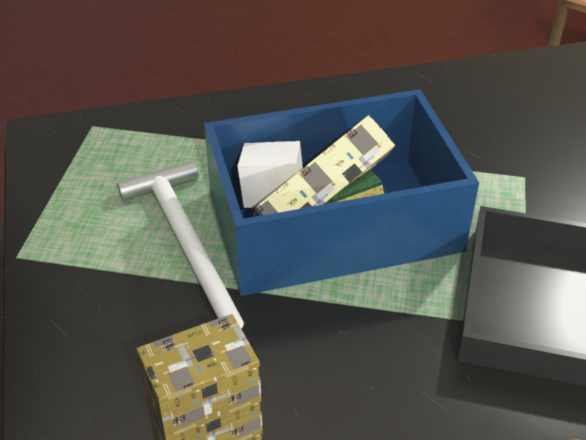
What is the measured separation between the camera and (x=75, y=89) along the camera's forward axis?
8.767 feet

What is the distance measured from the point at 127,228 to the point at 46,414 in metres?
0.295

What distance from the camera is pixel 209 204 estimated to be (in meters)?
1.185

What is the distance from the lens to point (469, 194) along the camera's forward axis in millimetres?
1046

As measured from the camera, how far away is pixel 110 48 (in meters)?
2.841

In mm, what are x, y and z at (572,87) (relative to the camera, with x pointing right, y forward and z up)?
(452, 1389, 214)

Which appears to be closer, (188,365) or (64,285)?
(188,365)

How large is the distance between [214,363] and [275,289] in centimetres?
31.4

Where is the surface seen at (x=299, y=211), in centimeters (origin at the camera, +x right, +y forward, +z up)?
(0.8, 99.9, 1.0)

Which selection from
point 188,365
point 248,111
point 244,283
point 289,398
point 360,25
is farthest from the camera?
point 360,25

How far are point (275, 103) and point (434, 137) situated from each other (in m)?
0.325

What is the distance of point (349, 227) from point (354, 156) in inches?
3.90

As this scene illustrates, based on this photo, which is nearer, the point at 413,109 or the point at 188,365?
the point at 188,365

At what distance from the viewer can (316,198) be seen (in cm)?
105.5

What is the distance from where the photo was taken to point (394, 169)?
4.048 feet

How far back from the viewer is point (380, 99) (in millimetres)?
1159

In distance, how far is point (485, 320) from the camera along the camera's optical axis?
1033 mm
